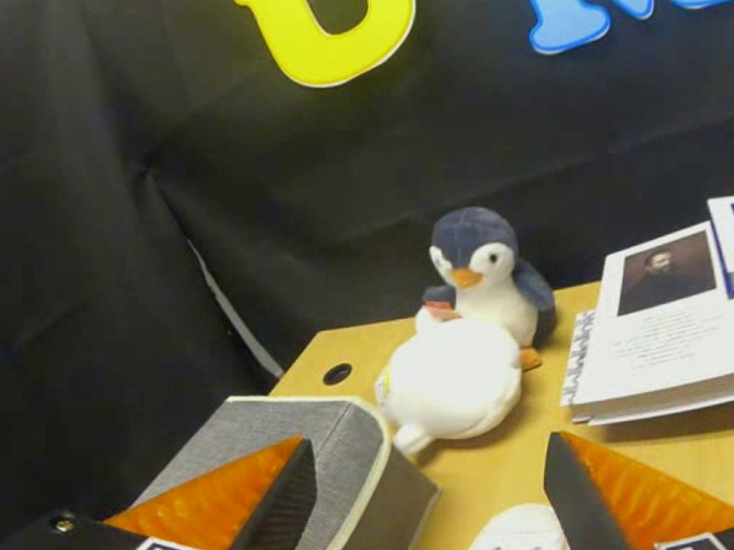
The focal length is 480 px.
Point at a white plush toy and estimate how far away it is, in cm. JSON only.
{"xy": [449, 386], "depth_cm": 46.9}
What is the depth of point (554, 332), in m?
0.637
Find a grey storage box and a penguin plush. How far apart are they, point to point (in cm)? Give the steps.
Grey storage box: pixel (377, 493), depth ≈ 36.2 cm
Penguin plush: pixel (494, 288), depth ≈ 55.2 cm
Difference in the image plane ≈ 22.3 cm
Depth difference = 55.2 − 36.2 = 19.0 cm
Distance = √(difference in the image plane² + depth difference²) = √(22.3² + 19.0²) = 29.3 cm
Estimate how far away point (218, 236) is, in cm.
107.0
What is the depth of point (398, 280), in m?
0.895
